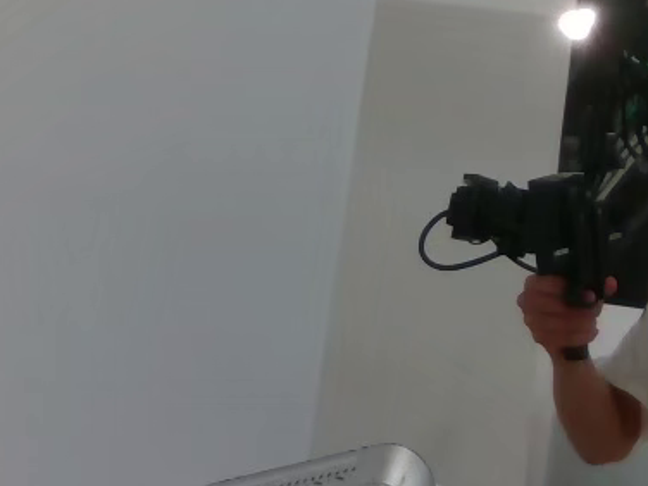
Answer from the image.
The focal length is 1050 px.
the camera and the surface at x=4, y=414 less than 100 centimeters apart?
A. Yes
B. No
A.
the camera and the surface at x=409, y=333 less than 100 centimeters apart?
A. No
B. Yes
A.
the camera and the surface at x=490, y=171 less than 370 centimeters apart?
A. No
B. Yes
B.
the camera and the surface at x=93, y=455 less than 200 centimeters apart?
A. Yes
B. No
A.
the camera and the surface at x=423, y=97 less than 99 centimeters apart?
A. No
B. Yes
A.
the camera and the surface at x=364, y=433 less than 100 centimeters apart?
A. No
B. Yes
A.
